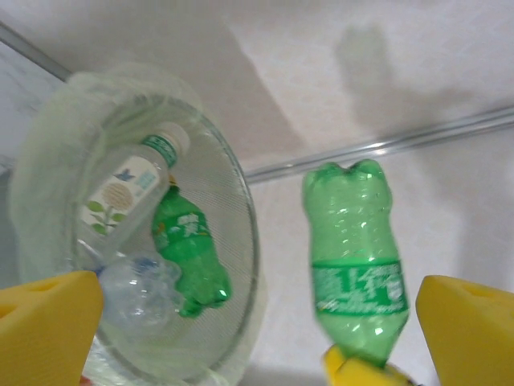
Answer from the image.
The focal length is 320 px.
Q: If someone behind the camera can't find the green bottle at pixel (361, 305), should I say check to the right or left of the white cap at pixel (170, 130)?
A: right
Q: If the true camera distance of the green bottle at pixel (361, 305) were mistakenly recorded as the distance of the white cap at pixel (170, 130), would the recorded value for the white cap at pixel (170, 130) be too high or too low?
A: too low
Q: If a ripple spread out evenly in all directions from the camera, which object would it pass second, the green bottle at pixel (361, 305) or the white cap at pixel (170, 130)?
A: the white cap
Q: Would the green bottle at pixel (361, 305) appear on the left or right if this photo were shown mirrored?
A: left
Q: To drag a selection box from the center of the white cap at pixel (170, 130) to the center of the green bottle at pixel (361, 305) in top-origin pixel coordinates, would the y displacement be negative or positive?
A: positive
